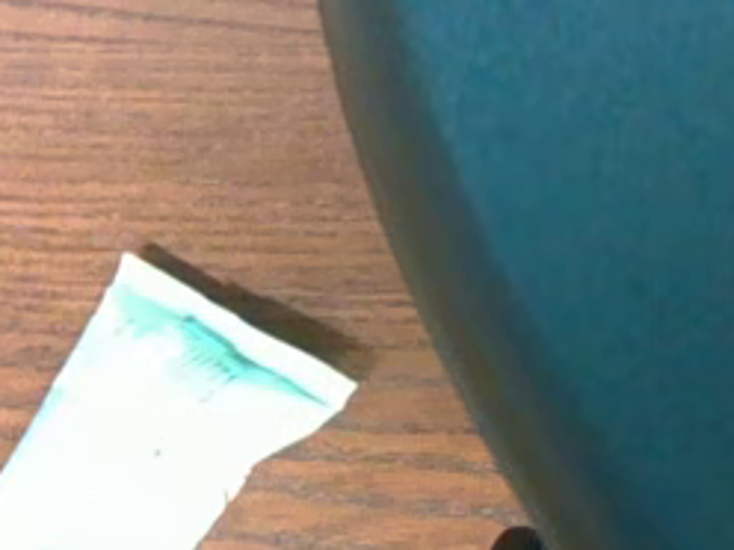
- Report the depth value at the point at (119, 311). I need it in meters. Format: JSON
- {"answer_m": 0.307}
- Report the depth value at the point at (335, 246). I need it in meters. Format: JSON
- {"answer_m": 0.331}
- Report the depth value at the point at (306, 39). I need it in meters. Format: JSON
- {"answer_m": 0.358}
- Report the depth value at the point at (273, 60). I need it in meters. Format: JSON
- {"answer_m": 0.355}
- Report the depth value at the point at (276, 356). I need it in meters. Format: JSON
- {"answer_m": 0.291}
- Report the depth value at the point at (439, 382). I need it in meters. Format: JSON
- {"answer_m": 0.314}
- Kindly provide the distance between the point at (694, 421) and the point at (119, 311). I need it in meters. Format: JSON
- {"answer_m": 0.275}
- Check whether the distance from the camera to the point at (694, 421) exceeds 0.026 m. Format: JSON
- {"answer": true}
